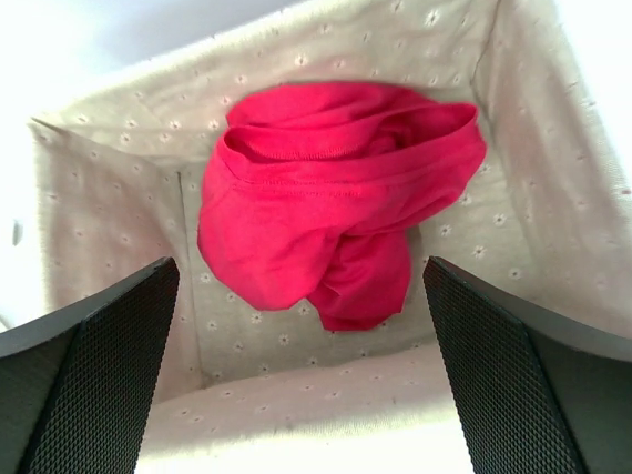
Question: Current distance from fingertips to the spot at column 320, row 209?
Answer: 7.1 inches.

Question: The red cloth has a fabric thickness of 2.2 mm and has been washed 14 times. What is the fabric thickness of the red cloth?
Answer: 2.2 mm

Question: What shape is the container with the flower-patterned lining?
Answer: Rectangular, like an open box

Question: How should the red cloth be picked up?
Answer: Pinch a raised fold and lift gently

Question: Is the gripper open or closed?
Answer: Open

